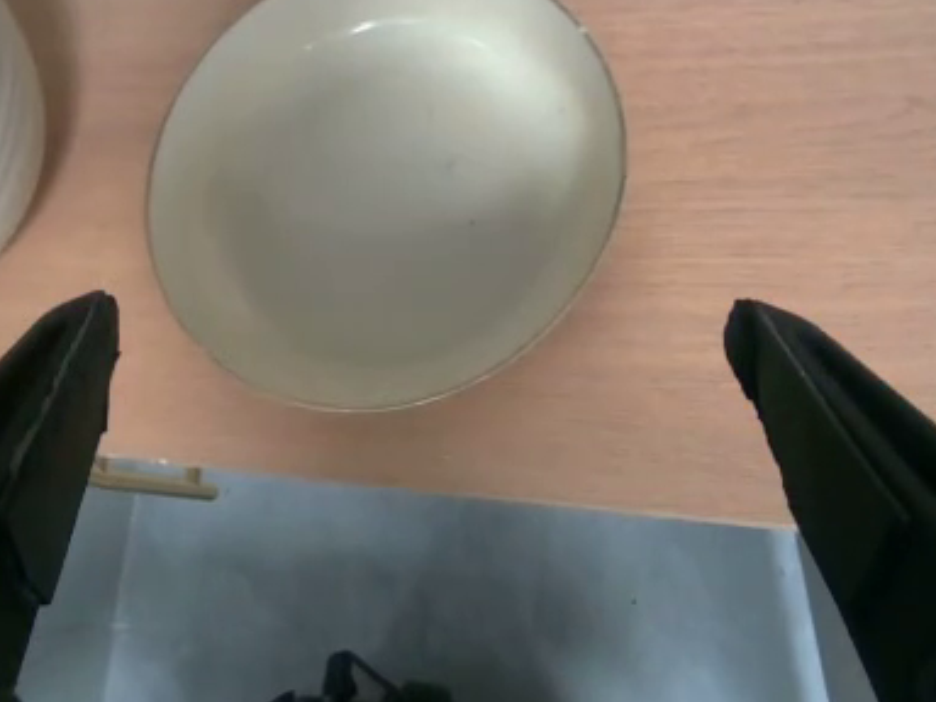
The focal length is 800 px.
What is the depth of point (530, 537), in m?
0.940
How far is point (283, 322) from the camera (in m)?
0.265
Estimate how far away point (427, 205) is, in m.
0.266
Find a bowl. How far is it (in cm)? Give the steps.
Pixel: (391, 157)
Endpoints: (149, 181), (622, 181)
Size in the image = 622 - 149 = 473 px
True size ≈ 15.4 cm
Depth = focal length * true size / size in the image = 800 * 15.4 / 473 = 26.0 cm
